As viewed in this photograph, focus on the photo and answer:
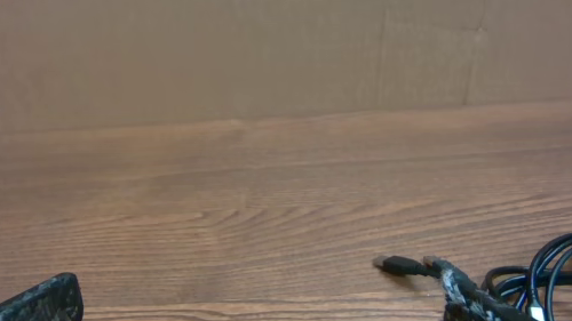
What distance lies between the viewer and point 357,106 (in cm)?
62.7

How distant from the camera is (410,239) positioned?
0.353 m

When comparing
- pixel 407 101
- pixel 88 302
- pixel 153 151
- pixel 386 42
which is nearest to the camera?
pixel 88 302

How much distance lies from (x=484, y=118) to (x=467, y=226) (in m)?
0.280

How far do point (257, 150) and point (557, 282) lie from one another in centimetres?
35.8

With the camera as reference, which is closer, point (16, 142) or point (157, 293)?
point (157, 293)

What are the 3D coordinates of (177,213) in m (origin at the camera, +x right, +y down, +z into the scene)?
(-0.119, 0.058, 0.403)

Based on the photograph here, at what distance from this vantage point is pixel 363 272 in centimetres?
31.9

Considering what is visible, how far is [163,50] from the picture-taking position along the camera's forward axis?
56.8cm

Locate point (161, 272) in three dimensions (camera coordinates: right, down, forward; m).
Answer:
(-0.112, 0.101, 0.327)

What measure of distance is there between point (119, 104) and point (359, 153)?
398mm

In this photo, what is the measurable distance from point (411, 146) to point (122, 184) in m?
0.382

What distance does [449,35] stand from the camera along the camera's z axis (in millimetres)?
578

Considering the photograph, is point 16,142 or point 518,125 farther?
point 16,142

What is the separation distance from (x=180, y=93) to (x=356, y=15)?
29.9 cm

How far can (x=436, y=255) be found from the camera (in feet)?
1.096

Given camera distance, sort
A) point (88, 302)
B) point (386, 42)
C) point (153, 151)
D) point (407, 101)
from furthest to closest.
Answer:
point (407, 101), point (386, 42), point (153, 151), point (88, 302)

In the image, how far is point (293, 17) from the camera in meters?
0.554

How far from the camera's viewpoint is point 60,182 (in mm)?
474

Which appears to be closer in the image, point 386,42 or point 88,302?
point 88,302

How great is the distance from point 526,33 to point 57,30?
714 mm

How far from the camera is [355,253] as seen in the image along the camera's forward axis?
0.340 metres

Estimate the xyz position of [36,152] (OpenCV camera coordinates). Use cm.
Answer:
(-38.6, -1.2, 55.3)
